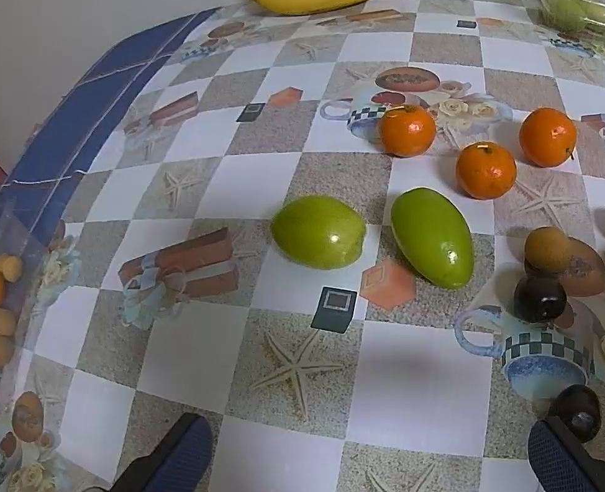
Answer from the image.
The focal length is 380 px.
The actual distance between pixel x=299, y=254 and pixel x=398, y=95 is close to 168 mm.
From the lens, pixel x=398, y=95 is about 284 mm away.
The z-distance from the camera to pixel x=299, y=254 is 202 mm.
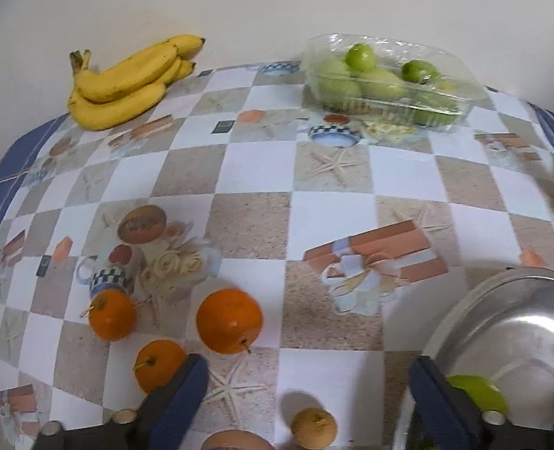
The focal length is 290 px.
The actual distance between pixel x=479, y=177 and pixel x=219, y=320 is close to 260 mm.
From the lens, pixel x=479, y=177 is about 229 mm away.
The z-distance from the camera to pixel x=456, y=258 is 186 mm.
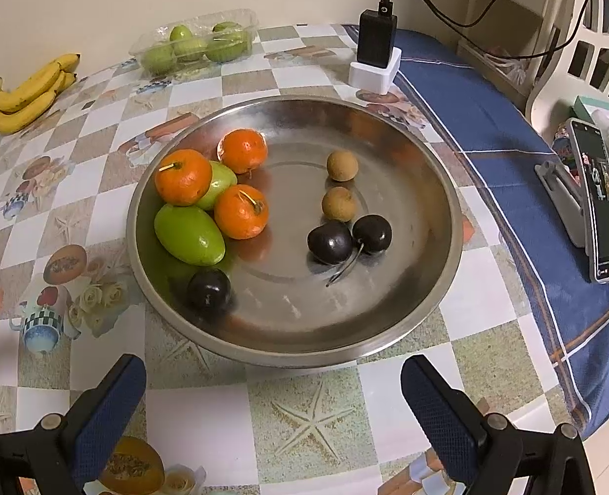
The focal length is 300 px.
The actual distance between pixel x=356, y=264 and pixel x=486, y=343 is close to 109 mm.
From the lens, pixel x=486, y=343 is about 174 mm away.
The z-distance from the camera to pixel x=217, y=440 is 141 mm.
